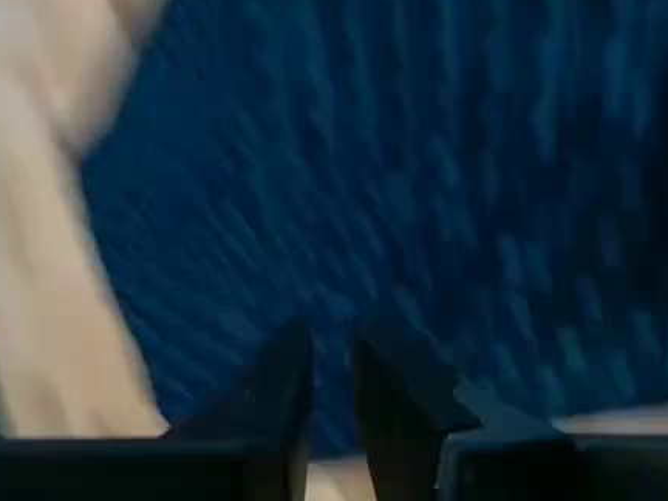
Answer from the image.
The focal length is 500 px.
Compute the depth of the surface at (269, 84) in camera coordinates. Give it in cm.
Approx. 23.5 cm.
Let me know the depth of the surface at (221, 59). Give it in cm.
Approx. 25.0 cm.
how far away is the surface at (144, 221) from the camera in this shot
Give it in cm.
Approx. 29.2 cm.
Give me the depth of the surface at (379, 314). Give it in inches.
Approx. 8.4 in.
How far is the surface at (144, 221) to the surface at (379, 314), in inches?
Approx. 6.3 in.
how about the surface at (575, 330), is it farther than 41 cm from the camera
No.
